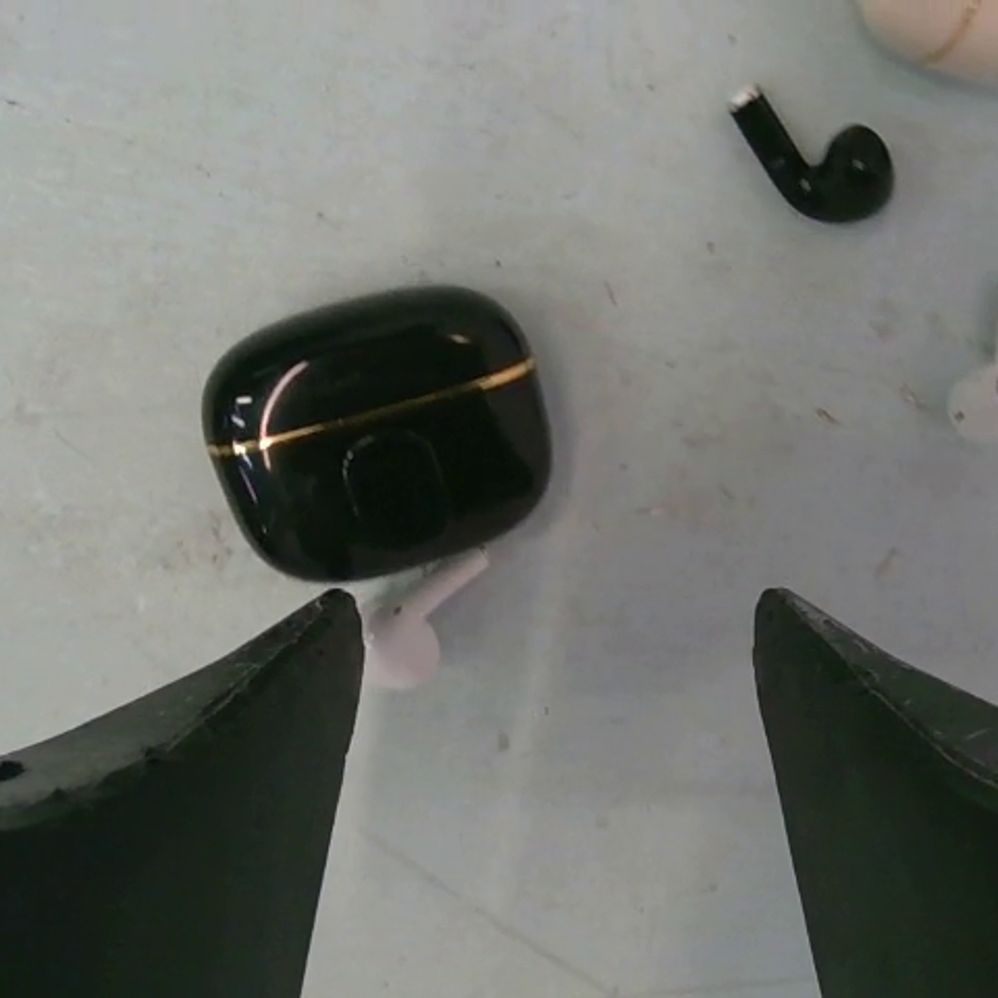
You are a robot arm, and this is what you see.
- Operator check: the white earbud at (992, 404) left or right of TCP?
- Right.
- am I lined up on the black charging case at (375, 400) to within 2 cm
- No.
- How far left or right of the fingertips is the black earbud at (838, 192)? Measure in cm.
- Right: 4.9 cm.
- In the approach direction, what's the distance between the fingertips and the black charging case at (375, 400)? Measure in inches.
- Approximately 0.6 in.
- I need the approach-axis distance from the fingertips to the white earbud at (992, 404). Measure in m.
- Approximately 0.039 m.
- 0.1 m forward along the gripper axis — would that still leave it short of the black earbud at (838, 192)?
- No.
